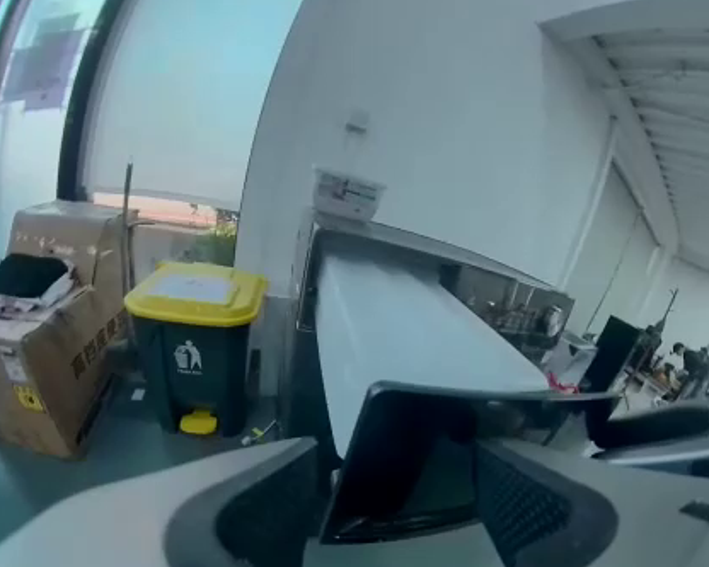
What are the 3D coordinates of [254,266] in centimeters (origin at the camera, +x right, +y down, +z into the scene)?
(-41.7, -7.6, 106.7)

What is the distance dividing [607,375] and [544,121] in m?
2.615

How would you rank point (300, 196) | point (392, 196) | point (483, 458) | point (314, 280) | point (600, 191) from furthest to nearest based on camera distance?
1. point (600, 191)
2. point (392, 196)
3. point (300, 196)
4. point (314, 280)
5. point (483, 458)

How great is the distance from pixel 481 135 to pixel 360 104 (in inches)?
25.54

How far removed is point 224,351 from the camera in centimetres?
69.0

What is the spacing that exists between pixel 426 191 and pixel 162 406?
1.385 metres

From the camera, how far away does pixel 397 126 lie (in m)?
1.044

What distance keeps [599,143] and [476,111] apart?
140.8 cm

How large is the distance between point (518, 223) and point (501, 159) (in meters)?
0.437

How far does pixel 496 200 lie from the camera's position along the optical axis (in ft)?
4.327

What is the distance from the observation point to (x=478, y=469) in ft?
0.231

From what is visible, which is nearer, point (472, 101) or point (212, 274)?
point (212, 274)

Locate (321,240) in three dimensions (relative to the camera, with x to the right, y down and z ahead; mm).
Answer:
(-40, -51, 312)

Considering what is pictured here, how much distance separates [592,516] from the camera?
0.090 ft

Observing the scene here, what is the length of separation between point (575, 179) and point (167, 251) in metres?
2.646

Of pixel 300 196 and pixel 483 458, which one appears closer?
pixel 483 458

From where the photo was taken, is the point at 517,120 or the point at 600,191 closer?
the point at 517,120

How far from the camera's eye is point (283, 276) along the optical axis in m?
1.123

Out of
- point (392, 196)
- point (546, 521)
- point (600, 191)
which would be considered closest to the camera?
point (546, 521)

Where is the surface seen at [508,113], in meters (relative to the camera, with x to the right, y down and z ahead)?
(0.803, -0.970, 1.145)

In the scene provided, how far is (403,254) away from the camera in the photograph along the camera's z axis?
338mm

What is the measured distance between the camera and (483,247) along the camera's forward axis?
1404mm

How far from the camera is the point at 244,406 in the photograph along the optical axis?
32.87 inches
